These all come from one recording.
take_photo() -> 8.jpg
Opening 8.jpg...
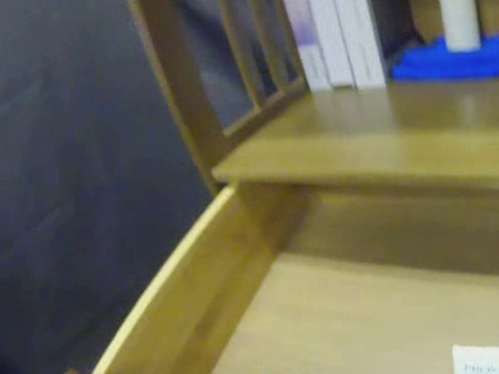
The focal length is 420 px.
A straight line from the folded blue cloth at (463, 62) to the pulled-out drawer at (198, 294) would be 36.0 cm long.
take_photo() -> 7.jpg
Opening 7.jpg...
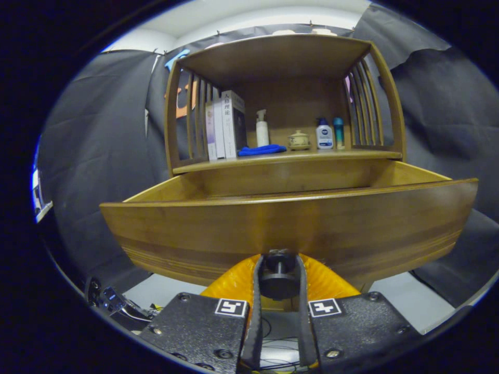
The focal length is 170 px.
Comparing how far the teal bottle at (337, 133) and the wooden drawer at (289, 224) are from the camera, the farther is the teal bottle.
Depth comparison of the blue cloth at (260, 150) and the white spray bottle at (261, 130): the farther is the white spray bottle.
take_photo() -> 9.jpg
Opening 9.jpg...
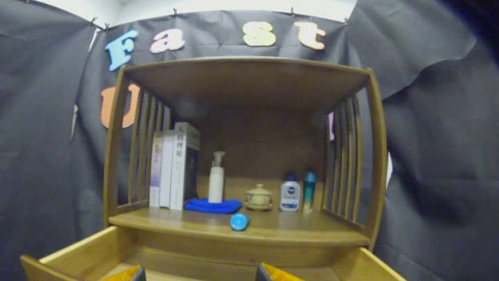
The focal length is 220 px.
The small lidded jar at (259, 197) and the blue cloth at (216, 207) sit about 13.3 cm from each other.
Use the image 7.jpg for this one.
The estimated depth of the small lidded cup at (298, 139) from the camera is 53.5 cm.
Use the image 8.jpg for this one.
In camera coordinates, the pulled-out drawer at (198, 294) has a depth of 32.6 cm.
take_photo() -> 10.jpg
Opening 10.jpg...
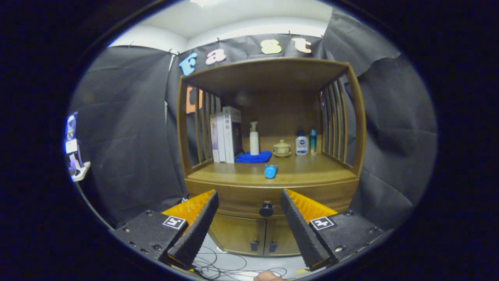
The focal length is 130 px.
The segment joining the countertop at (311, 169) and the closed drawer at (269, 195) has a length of 18.0 cm.
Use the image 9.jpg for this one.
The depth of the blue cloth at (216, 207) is 54.2 cm.
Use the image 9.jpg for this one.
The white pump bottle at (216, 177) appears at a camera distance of 66.0 cm.
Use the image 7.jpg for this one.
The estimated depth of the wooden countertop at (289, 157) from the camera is 30.7 cm.
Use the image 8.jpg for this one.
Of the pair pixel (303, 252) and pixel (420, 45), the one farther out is pixel (420, 45).
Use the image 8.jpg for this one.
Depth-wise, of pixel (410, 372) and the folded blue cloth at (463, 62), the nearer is pixel (410, 372).
